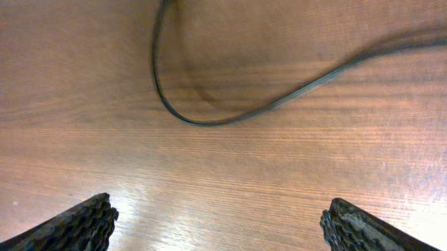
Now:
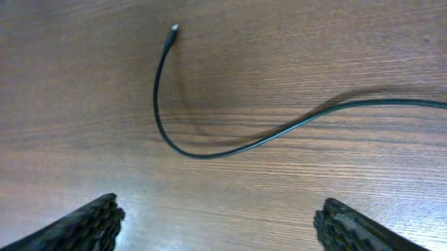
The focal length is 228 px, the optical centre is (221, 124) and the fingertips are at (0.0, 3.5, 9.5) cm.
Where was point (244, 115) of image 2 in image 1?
[254, 74]
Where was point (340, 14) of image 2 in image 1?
out of view
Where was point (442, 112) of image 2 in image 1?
out of view
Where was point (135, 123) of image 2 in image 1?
[135, 92]
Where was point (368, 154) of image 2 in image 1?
[408, 112]
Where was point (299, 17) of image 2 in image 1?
out of view
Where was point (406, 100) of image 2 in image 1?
out of view
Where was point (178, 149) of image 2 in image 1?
[180, 117]
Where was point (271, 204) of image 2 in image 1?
[286, 176]
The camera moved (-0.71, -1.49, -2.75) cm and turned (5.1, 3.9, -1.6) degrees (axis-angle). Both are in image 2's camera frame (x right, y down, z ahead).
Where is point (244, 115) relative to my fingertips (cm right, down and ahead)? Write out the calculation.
Match in image 1: (254, 74)
Lens distortion: small
Without the rotation = (254, 74) rotated by (-5.1, -3.9, 1.6) degrees = (239, 96)
Disparity in y = 96 - 115 = -19 px
Pixels from centre = 96 - 124 = -28 px
Depth = (focal length * move down - pixels from centre * move ahead) / disparity = (228 * (-1.49) - (-28) * (-2.75)) / (-19) = (-339.72 - 77) / (-19) = -416.72 / (-19) = 21.9 cm
Right of the camera = (x - centre x) * depth / focal length = (244 - 221) * 21.9 / 228 = 2.2 cm
Down from the camera = (y - centre y) * depth / focal length = (115 - 124) * 21.9 / 228 = -0.9 cm
From the fingertips = (right, down, depth) - fingertips = (2.2, -0.9, 21.9) - (0.0, 3.5, 9.5) = (2.2, -4.4, 12.4) cm
Between the fingers? no
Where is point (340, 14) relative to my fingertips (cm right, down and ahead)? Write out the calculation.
Match in image 1: out of view, so can't triangulate
Depth by eye: about 19.5 cm
Right of the camera: about 10.3 cm
Down from the camera: about -9.5 cm
From the fingertips = (right, down, depth) - fingertips = (10.3, -9.5, 19.5) - (0.0, 3.5, 9.5) = (10.3, -13.0, 10.0) cm
Between the fingers? no
